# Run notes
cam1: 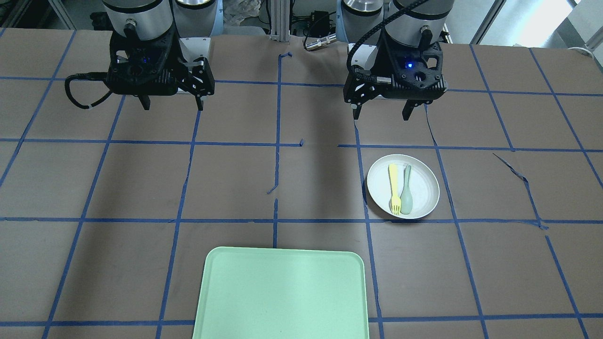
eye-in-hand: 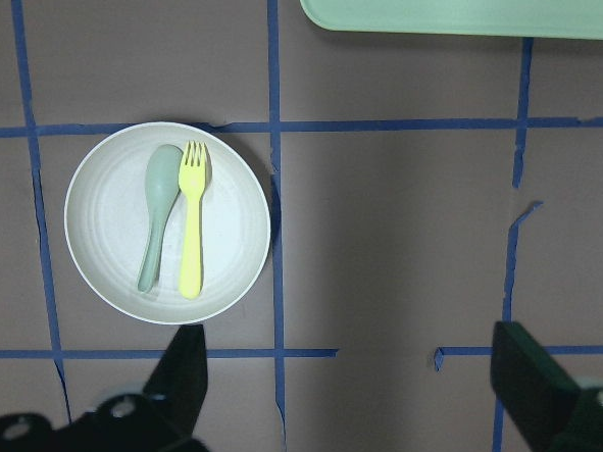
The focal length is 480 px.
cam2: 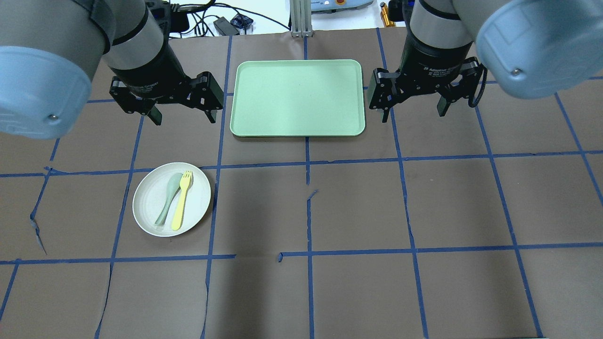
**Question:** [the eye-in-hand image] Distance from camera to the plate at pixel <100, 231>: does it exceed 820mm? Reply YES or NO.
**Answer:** NO.

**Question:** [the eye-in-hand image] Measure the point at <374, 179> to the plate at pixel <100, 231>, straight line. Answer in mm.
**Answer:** 283mm.

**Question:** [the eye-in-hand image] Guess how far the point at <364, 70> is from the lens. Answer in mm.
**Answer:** 451mm.

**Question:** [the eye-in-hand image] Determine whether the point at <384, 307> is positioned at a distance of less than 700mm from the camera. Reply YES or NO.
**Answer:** YES.

